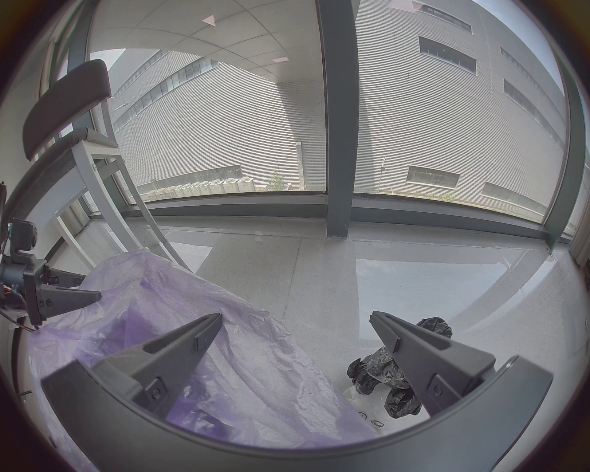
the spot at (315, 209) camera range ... 54 cm
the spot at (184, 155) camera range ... 57 cm
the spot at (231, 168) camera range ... 58 cm
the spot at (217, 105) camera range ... 42 cm
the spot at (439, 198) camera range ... 47 cm
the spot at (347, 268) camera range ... 39 cm
